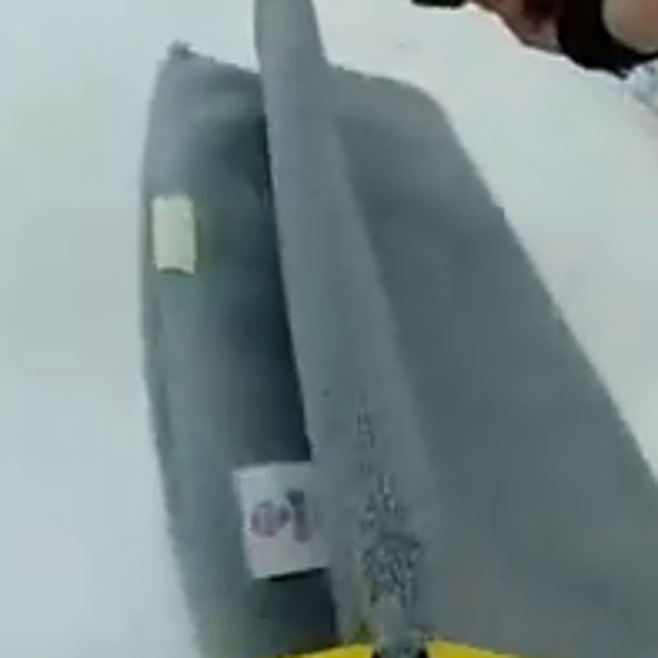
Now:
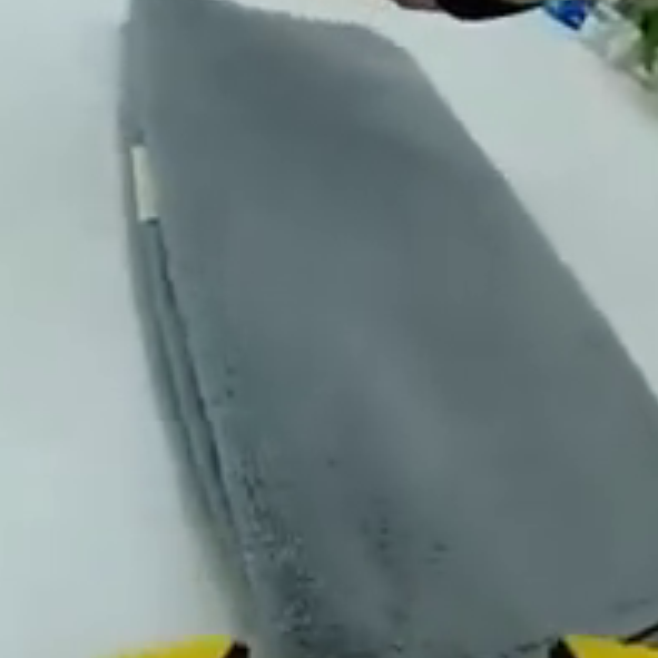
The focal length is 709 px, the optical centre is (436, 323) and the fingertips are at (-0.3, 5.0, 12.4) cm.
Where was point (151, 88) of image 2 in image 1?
[174, 148]
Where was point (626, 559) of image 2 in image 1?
[597, 621]
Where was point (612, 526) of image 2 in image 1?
[592, 590]
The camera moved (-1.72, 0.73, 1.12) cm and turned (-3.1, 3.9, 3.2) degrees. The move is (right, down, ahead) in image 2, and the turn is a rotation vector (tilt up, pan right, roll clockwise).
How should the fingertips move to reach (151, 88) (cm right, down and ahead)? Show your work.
Match in image 1: (174, 148)
Lens distortion: too large to triangulate
Depth: about 25.7 cm
Right of the camera: about -11.4 cm
Down from the camera: about -9.4 cm
Offset = (right, down, depth) - fingertips = (-11.4, -9.4, 25.7) - (-0.3, 5.0, 12.4) = (-11.1, -14.4, 13.3) cm
Between the fingers? no
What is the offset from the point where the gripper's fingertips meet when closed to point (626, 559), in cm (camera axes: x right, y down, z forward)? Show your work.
Match in image 1: (597, 621)
Lens distortion: large, but it mostly cancels out here
With the camera's turn undone = (597, 621) rotated by (3.1, -3.9, -3.2) degrees = (559, 565)
Disparity in x = 559 - 626 = -67 px
Pixels from centre = 559 - 436 = 123 px
Depth = (focal length * move right - pixels from centre * move ahead) / disparity = (709 * (-1.72) - 123 * 1.12) / (-67) = (-1219.48 - 137.76) / (-67) = -1357.24 / (-67) = 20.3 cm
Right of the camera: about 5.8 cm
Down from the camera: about 7.2 cm
Offset = (right, down, depth) - fingertips = (5.8, 7.2, 20.3) - (-0.3, 5.0, 12.4) = (6.1, 2.2, 7.9) cm
Between the fingers? no
